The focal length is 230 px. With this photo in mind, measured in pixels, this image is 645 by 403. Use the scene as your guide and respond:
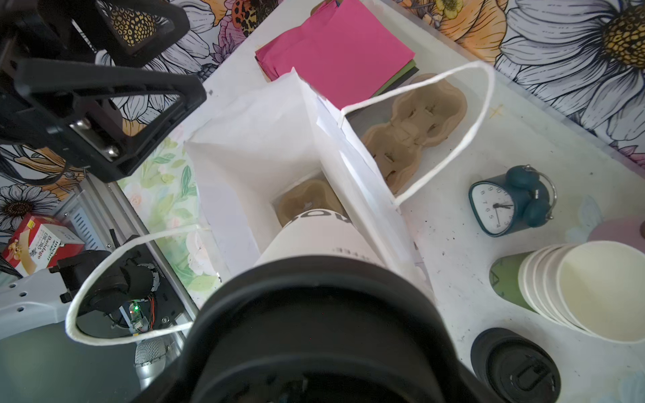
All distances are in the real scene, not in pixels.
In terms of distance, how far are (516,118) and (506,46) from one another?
0.123m

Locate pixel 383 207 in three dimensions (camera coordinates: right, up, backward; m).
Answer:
(0.052, 0.004, -0.174)

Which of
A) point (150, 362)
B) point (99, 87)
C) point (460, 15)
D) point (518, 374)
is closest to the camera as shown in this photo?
point (99, 87)

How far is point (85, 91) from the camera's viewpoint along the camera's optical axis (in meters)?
0.118

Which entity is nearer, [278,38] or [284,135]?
[284,135]

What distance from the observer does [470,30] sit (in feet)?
1.430

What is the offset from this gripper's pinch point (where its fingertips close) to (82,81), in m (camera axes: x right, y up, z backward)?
(-0.116, 0.113, -0.019)

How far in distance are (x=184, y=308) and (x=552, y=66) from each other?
77.2 centimetres

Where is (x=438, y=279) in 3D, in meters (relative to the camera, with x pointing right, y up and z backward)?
(0.207, -0.105, -0.383)

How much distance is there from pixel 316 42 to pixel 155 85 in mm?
414

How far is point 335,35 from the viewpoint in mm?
441

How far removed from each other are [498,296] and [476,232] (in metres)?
0.099

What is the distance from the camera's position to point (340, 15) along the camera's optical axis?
0.441 meters

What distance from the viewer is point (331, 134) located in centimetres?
20.7

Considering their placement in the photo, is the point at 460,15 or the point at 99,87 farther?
the point at 460,15

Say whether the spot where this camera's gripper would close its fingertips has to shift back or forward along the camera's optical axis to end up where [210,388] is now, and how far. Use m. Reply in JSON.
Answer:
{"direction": "back", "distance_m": 0.043}

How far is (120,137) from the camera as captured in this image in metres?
0.147

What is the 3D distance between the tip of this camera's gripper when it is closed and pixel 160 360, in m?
0.462

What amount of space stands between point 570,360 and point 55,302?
2.418 feet

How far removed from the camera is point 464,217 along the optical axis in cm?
39.3

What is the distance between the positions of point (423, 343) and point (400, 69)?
1.367 feet

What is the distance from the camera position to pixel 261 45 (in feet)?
1.740

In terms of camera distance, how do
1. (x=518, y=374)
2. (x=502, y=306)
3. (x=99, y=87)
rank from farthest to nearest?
(x=502, y=306) > (x=518, y=374) > (x=99, y=87)

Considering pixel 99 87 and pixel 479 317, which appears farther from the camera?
pixel 479 317

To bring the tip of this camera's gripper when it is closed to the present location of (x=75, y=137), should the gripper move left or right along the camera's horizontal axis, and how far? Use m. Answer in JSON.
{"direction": "left", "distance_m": 0.131}

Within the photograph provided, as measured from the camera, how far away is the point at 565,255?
22.6 cm

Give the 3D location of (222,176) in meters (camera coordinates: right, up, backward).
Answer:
(-0.093, 0.034, -0.224)
